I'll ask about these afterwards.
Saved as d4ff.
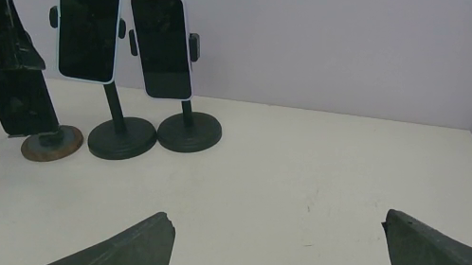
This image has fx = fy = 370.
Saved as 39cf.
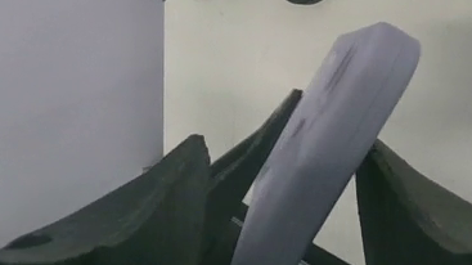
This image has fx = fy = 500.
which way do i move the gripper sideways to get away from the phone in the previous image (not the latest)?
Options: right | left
right
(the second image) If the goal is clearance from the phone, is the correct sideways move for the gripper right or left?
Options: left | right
left
